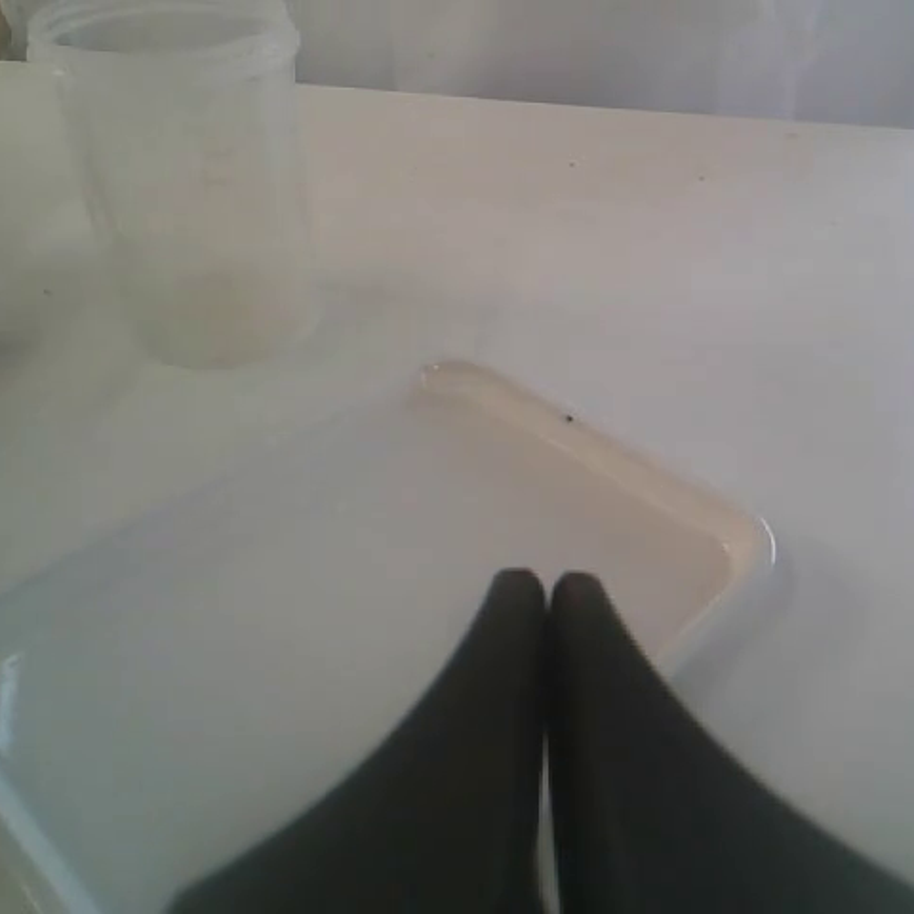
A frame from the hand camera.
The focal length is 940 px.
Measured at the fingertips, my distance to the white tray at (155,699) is 0.21 metres.
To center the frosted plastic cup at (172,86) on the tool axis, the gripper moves 0.13 metres to the left and 0.07 metres up.
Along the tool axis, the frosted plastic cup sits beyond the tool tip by 0.26 metres.
